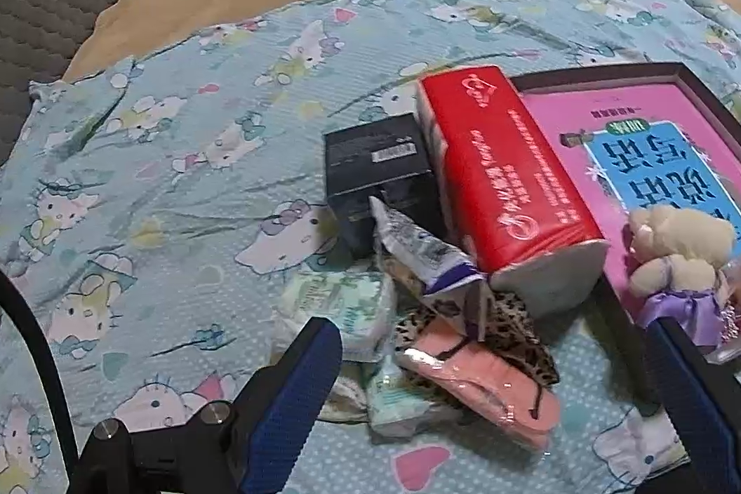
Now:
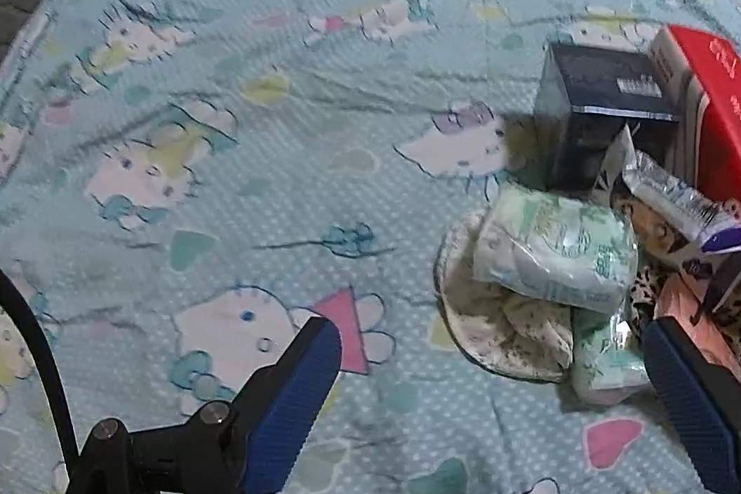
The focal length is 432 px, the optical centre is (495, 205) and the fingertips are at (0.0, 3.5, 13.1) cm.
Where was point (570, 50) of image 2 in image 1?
[338, 138]
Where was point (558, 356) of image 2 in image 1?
[350, 401]
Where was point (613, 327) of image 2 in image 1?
[384, 371]
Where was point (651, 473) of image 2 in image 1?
[470, 492]
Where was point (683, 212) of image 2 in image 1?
[419, 261]
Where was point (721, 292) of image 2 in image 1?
[475, 324]
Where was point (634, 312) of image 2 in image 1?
[398, 355]
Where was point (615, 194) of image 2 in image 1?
[383, 256]
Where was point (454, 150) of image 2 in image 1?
[276, 248]
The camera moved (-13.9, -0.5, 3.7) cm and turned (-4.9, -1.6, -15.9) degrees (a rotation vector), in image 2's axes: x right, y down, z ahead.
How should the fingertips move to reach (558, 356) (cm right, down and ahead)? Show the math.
In image 1: (350, 401)
Lens distortion: too large to triangulate
Depth: about 20.3 cm
Right of the camera: about 3.1 cm
Down from the camera: about 7.5 cm
Offset = (right, down, depth) - fingertips = (3.1, 7.5, 20.3) - (0.0, 3.5, 13.1) = (3.1, 4.0, 7.2) cm
Would the fingertips close on that exact spot? no
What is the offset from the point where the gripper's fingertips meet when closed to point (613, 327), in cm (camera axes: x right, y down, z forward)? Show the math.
In image 1: (384, 371)
Lens distortion: too large to triangulate
Depth: about 20.5 cm
Right of the camera: about 5.9 cm
Down from the camera: about 6.1 cm
Offset = (right, down, depth) - fingertips = (5.9, 6.1, 20.5) - (0.0, 3.5, 13.1) = (5.9, 2.6, 7.4) cm
Would the fingertips close on that exact spot? no
